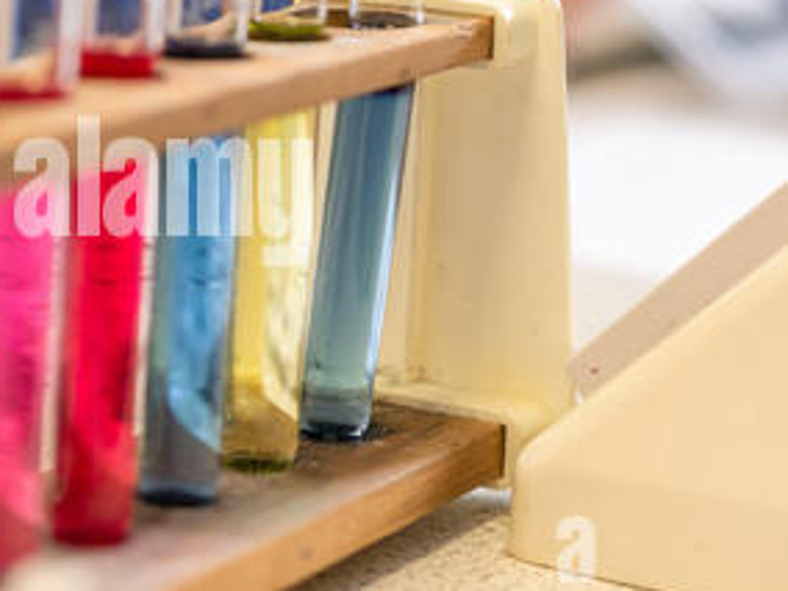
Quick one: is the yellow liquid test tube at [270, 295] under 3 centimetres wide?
yes
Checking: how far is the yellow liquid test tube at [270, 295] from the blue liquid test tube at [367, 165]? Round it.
about 5 centimetres
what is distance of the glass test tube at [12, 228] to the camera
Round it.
about 68 centimetres
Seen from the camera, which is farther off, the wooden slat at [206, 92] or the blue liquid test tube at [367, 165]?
the blue liquid test tube
